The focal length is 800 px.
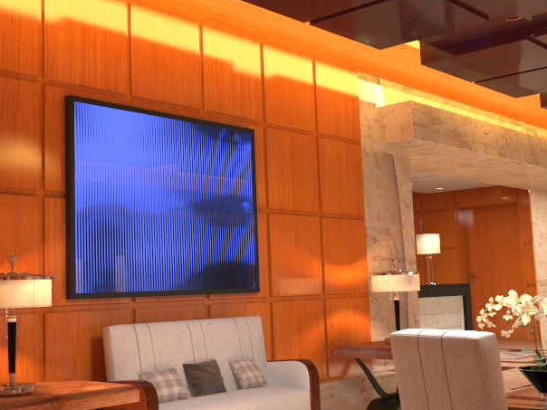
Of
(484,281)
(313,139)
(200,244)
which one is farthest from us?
(484,281)

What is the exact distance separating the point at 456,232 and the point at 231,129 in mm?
10601

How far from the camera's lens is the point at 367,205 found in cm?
865

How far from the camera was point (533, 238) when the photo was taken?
1425 centimetres

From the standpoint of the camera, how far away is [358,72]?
8.77 meters

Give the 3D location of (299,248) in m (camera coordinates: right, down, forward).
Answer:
(0.24, 0.41, 7.61)

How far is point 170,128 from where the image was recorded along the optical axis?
640cm

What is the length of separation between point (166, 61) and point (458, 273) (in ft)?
37.3

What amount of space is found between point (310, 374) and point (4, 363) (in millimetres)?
2391

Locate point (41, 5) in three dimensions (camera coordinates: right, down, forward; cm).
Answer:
(-166, -143, 564)

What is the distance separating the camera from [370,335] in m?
8.38

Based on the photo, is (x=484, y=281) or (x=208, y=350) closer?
(x=208, y=350)

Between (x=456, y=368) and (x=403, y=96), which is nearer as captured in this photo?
(x=456, y=368)

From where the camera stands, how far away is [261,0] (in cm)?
592

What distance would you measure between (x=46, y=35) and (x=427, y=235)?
8.81 meters

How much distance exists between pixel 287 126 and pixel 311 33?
113 centimetres

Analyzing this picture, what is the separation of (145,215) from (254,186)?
131 centimetres

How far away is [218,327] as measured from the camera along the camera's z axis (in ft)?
20.7

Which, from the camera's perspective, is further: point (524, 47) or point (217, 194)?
point (524, 47)

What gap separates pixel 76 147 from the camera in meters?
5.67

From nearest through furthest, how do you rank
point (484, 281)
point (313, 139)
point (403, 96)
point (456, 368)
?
point (456, 368) → point (313, 139) → point (403, 96) → point (484, 281)

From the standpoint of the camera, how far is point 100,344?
18.8 ft

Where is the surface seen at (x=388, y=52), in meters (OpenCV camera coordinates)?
(1.31, -1.75, 9.25)
